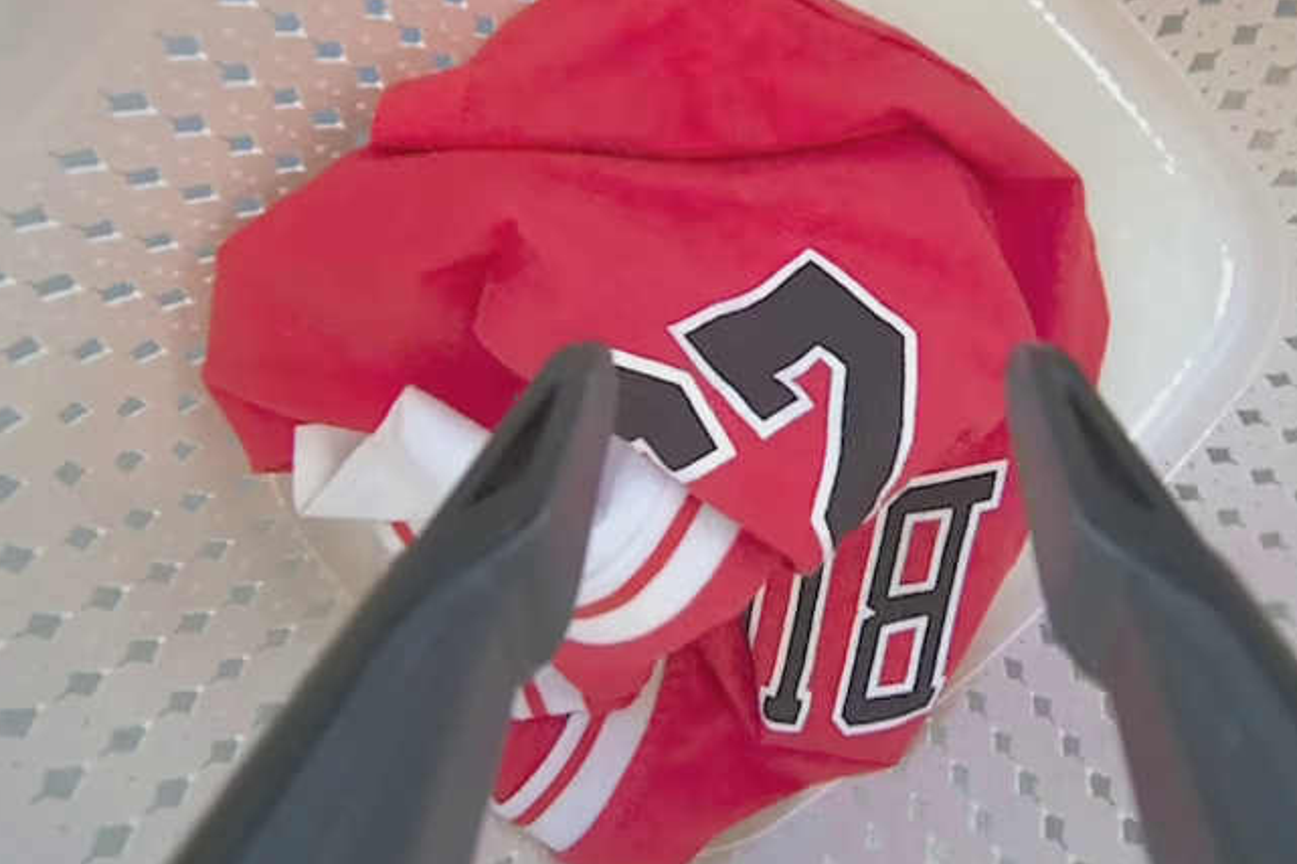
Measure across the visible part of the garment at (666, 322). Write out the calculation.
Actual size ≈ 16.9 cm
Edges: (478, 55), (932, 698)
Size in pixels = sqrt((932 - 478)^2 + (698 - 55)^2) = 787 px
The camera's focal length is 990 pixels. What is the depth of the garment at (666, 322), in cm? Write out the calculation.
Distance = focal length * actual size / size in pixels = 990 * 16.9 / 787 = 21.3 cm
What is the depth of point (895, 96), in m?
0.205
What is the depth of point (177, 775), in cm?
17.5
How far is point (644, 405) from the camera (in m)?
0.178
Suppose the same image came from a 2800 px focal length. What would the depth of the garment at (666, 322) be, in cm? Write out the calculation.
Distance = focal length * actual size / size in pixels = 2800 * 16.9 / 787 = 60.1 cm
